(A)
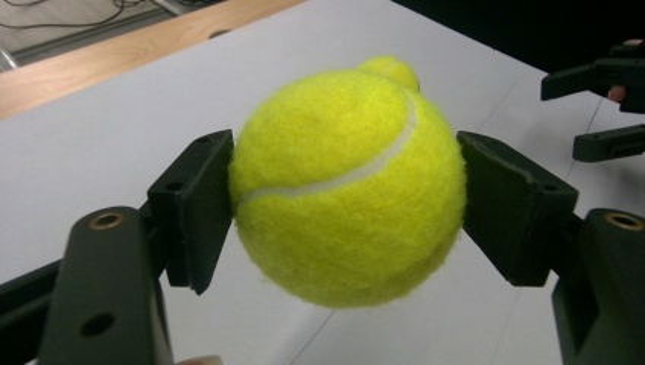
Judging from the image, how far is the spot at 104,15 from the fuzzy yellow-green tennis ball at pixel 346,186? Roughly 2.093 m
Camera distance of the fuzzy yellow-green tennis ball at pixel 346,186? Roughly 0.076 m
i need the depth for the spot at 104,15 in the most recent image Roughly 1.646 m
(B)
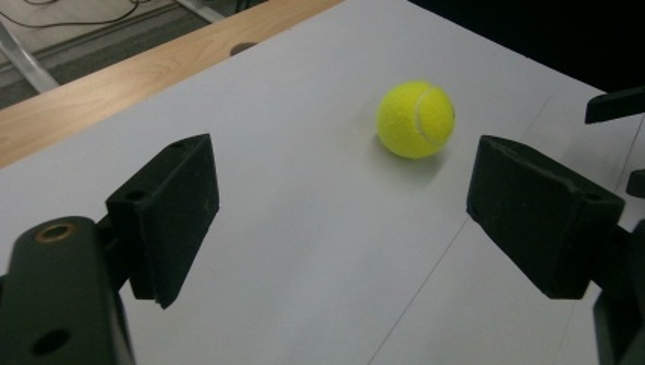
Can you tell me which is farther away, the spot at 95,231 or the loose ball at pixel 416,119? The loose ball at pixel 416,119
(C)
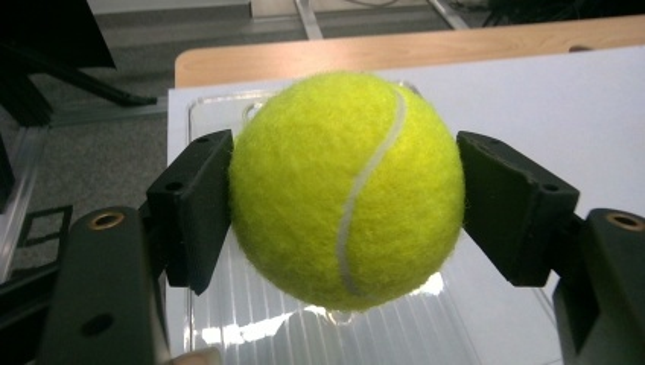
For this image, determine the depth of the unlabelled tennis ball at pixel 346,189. Roughly 0.078 m
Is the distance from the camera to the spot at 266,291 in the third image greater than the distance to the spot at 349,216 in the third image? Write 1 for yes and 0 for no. 1
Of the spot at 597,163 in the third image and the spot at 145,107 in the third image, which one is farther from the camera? The spot at 145,107 in the third image
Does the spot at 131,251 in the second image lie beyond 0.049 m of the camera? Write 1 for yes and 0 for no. 1
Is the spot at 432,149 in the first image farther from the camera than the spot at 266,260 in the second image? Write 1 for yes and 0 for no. 0
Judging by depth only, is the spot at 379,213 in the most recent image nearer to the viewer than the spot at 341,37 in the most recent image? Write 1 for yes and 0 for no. 1
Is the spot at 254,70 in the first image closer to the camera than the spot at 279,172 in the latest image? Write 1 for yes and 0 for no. 0
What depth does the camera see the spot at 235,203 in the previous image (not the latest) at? Roughly 0.260 m
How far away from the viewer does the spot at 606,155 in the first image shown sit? Roughly 0.244 m
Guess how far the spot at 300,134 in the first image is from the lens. Roughly 0.081 m
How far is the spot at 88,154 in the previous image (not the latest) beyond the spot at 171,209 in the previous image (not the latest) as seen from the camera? Roughly 0.198 m
